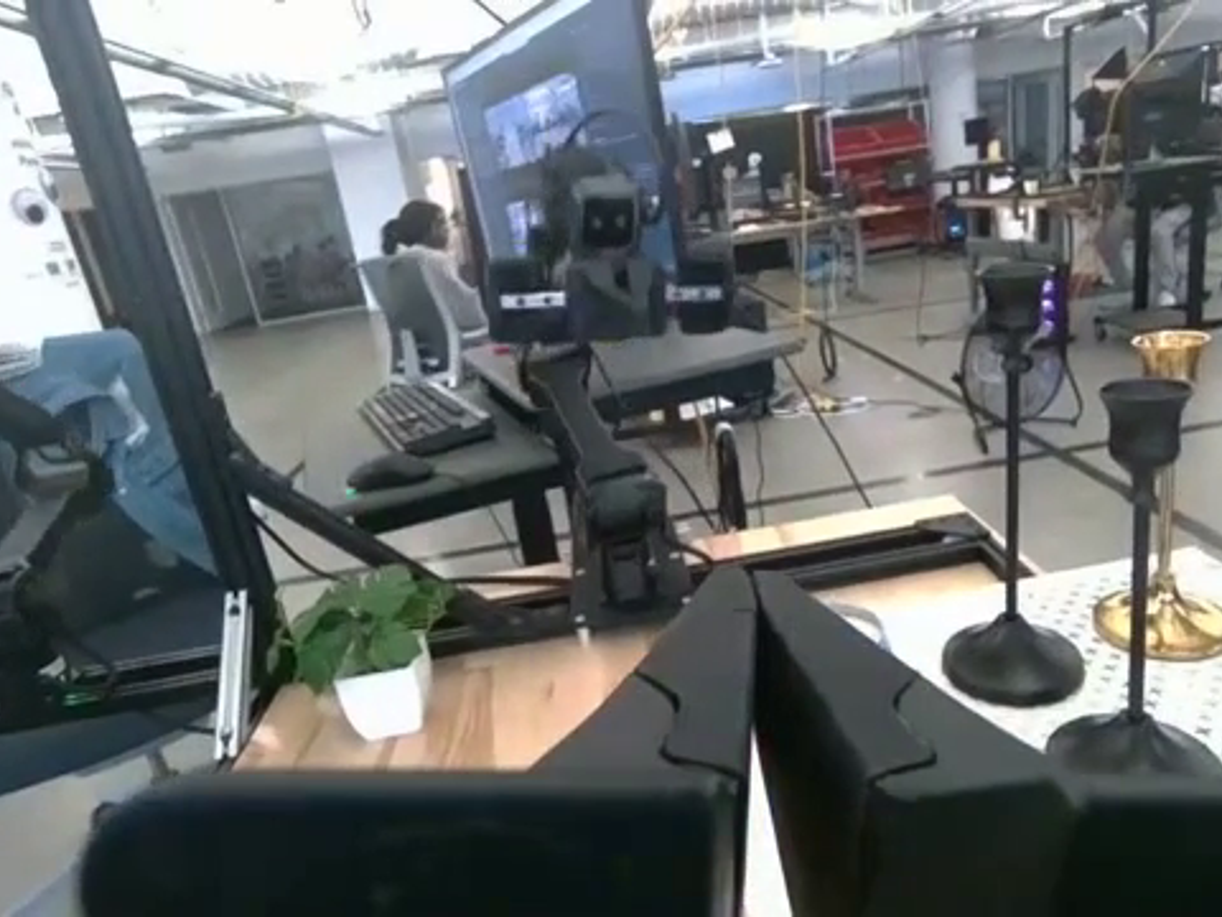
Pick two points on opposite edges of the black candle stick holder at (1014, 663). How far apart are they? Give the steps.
True span ≈ 20.8 cm
Opposite edges: (1013, 263), (1013, 704)
Apparent span = 704 - 263 = 441 px
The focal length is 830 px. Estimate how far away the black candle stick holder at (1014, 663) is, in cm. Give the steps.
Depth = focal length · true span / apparent span = 830 · 20.8 / 441 = 39.1 cm
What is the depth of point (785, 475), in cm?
334.2
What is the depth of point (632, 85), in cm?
104.3
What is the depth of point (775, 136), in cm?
485.2
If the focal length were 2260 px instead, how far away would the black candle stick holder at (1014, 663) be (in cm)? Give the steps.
Depth = focal length · true span / apparent span = 2260 · 20.8 / 441 = 106.6 cm
